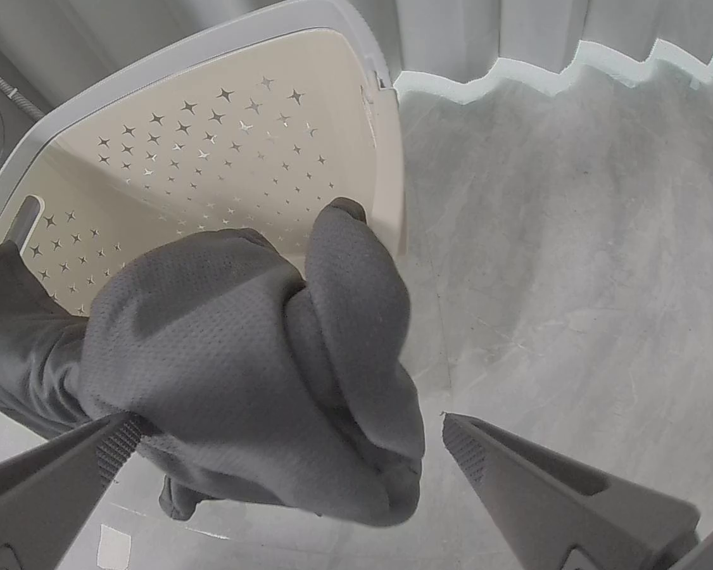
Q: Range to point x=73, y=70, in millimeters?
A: 426 millimeters
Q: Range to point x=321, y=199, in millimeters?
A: 387 millimeters
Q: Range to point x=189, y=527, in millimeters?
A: 378 millimeters
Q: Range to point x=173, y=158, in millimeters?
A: 313 millimeters
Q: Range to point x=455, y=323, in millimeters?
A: 448 millimeters
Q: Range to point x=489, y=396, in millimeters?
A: 401 millimeters
